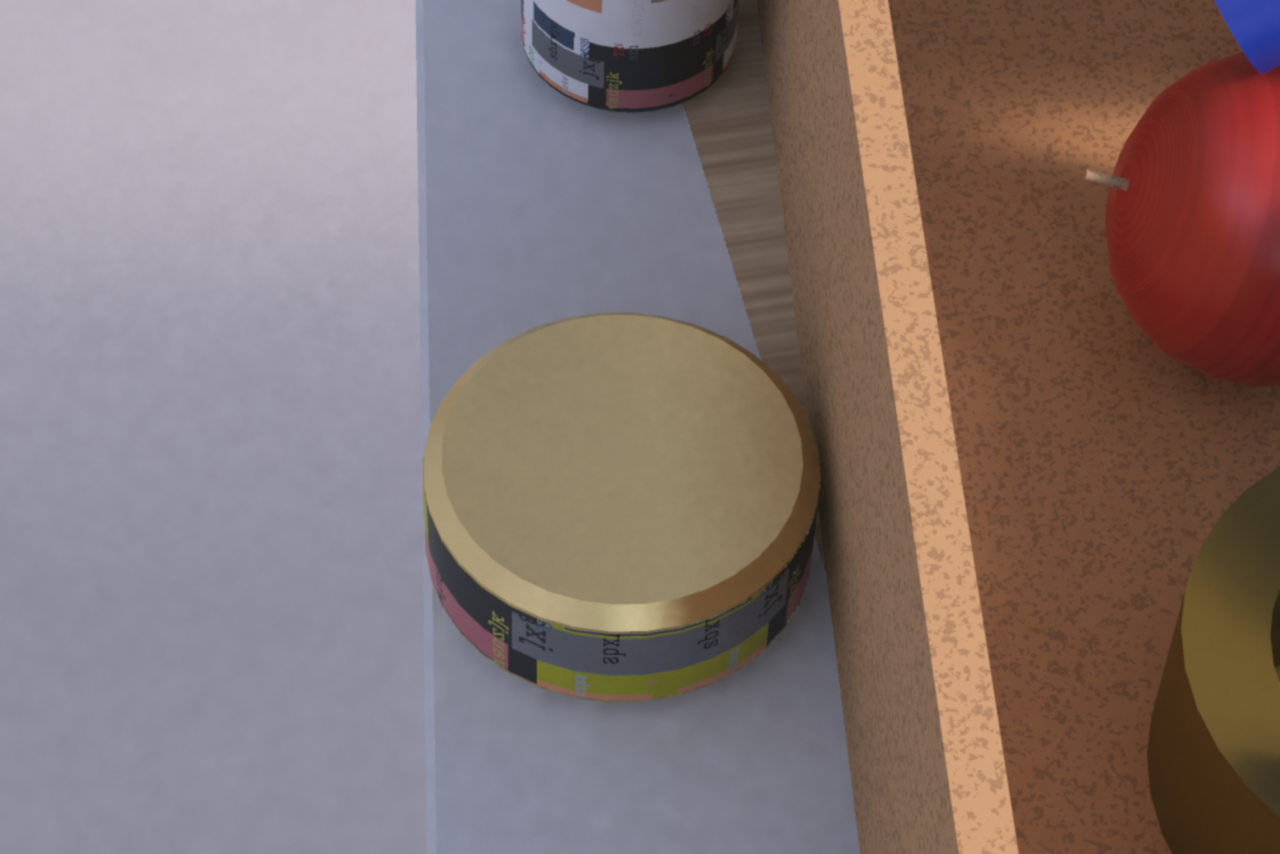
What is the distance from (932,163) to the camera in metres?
0.82

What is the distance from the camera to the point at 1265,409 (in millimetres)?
781

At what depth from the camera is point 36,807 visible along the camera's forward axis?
55.70 inches

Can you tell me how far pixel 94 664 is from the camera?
1.46m

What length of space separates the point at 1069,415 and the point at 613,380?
0.11 meters

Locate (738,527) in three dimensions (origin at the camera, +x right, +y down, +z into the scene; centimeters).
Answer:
(2.1, 2.1, 71.8)

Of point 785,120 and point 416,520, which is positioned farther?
point 416,520

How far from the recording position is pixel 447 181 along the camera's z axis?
821mm

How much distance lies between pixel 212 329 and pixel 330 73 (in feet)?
0.55

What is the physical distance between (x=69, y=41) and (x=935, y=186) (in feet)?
3.07

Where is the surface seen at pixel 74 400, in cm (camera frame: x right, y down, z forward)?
(-25.5, -1.2, 154.3)

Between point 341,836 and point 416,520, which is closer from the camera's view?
point 341,836

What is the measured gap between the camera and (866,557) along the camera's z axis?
0.68 meters

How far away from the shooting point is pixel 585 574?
710mm

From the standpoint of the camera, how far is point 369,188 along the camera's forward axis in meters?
1.62

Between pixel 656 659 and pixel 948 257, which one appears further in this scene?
pixel 948 257

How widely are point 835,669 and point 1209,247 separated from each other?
121 millimetres
